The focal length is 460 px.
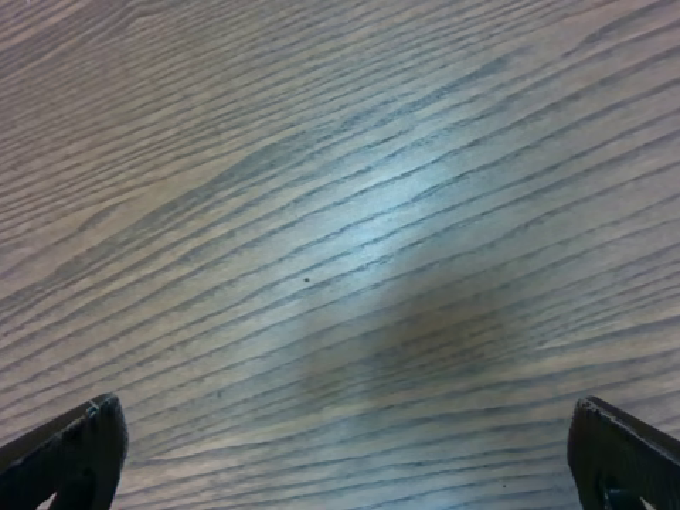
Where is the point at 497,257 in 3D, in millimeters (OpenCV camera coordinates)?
(66, 1, 190)

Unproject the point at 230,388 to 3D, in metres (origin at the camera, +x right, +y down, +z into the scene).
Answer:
(-0.050, 0.061, 0.208)

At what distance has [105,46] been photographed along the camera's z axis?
8.72 inches

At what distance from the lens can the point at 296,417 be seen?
20.3cm

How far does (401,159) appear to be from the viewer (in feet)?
0.65

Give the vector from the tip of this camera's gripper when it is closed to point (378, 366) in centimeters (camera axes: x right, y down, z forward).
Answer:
(1.6, 1.3, 10.2)

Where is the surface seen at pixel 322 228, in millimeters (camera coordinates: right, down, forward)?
(-8, -12, 202)

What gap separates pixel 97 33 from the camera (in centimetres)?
22.2

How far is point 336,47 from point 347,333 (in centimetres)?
12.6

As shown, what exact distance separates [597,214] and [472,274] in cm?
5.5

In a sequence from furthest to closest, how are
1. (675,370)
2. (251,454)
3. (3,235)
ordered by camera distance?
(3,235)
(251,454)
(675,370)

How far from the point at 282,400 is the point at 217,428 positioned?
3.4 centimetres

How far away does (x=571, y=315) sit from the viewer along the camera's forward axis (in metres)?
0.18

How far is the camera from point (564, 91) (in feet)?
0.61

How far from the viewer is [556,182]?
0.611 ft

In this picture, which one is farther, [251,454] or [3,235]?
[3,235]

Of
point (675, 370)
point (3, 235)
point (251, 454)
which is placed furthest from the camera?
point (3, 235)

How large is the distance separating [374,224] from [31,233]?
0.17 metres

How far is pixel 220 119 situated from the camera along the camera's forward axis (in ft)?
0.69

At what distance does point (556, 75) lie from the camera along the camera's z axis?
0.19 meters

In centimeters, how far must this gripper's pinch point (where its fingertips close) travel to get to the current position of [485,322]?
11.3

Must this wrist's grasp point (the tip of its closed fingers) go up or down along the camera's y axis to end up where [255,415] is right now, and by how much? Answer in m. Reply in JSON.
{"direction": "down", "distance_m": 0.038}

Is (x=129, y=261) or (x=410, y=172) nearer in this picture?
(x=410, y=172)

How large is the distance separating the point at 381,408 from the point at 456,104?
13.4 cm

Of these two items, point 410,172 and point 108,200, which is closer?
point 410,172

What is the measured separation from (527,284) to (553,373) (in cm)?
3.8

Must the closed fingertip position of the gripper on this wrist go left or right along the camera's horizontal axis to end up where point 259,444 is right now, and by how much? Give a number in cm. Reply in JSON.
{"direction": "left", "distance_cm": 3.6}
